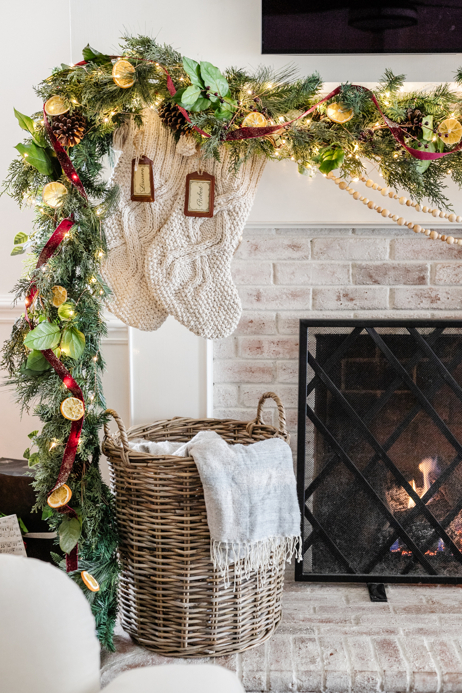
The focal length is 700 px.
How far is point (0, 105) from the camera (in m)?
2.266
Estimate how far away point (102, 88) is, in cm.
165.1
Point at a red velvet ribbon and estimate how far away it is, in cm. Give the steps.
Location: (50, 353)
Opposite edges: (46, 121), (71, 571)
Apparent span = √((71 − 46)² + (571 − 121)²) = 451 px
Actual span ≈ 107.2 cm
Depth = focal length × actual span ÷ apparent span = 700 × 107.2 ÷ 451 = 166.4 cm
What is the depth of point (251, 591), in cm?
179.9
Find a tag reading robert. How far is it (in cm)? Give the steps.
Location: (142, 181)
Opposite edges: (142, 156), (142, 201)
Apparent span = 201 − 156 = 45 px
Actual span ≈ 11.4 cm
Depth = focal length × actual span ÷ apparent span = 700 × 11.4 ÷ 45 = 177.3 cm
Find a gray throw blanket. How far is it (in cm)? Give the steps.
Location: (244, 500)
Opposite edges: (202, 431), (280, 561)
Apparent span = √((280 − 202)² + (561 − 431)²) = 152 px
Actual span ≈ 37.6 cm
Depth = focal length × actual span ÷ apparent span = 700 × 37.6 ÷ 152 = 173.2 cm
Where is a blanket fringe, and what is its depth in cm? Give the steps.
Location: (253, 557)
Opposite edges: (213, 563), (300, 550)
Apparent span = √((300 − 213)² + (563 − 550)²) = 88 px
Actual span ≈ 22.1 cm
Depth = focal length × actual span ÷ apparent span = 700 × 22.1 ÷ 88 = 175.8 cm
